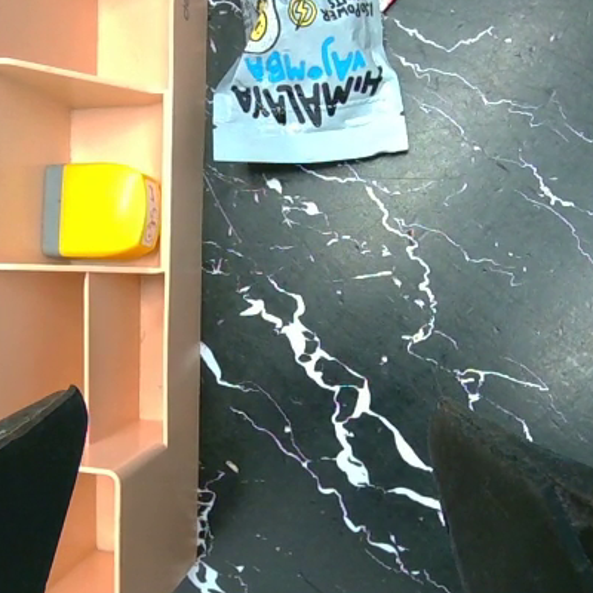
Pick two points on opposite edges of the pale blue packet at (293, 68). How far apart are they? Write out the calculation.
True span ~ 7.4 cm
Opposite edges: (232, 68), (392, 68)
Apparent span = 392 - 232 = 160 px
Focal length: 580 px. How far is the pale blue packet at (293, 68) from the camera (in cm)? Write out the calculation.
Depth = focal length * true span / apparent span = 580 * 7.4 / 160 = 26.8 cm
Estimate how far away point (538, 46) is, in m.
0.253
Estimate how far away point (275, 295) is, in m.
0.294
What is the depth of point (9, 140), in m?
0.244
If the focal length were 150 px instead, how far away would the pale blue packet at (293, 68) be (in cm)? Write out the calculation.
Depth = focal length * true span / apparent span = 150 * 7.4 / 160 = 6.9 cm
